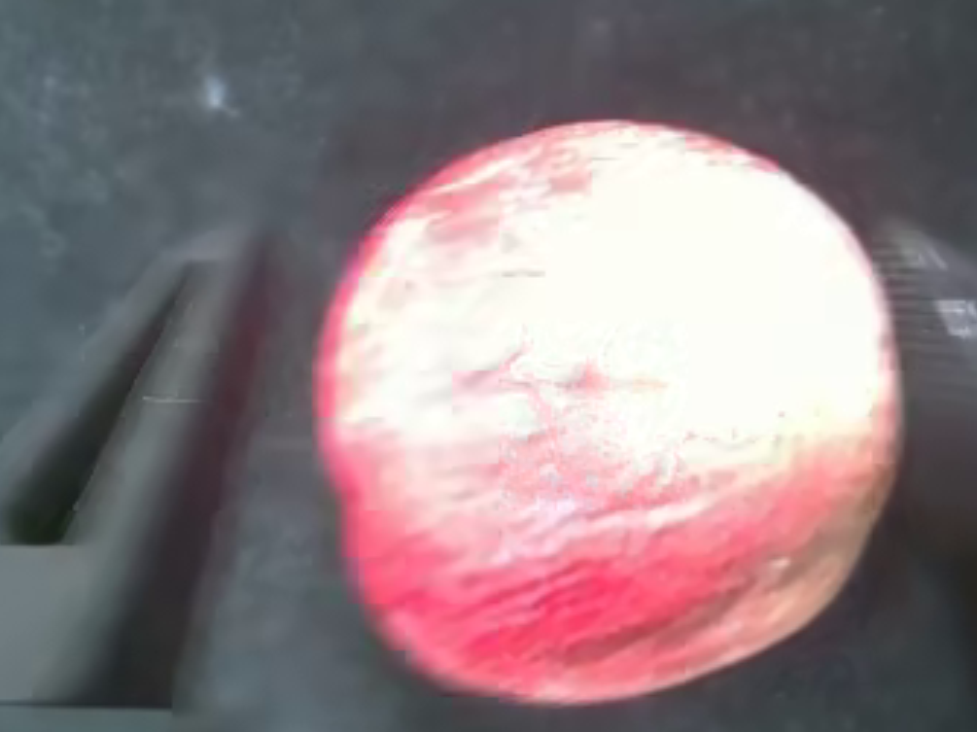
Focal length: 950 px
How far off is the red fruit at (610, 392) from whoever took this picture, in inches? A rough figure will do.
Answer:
4 inches.
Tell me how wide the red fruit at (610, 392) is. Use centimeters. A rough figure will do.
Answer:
Maybe 6 centimeters.
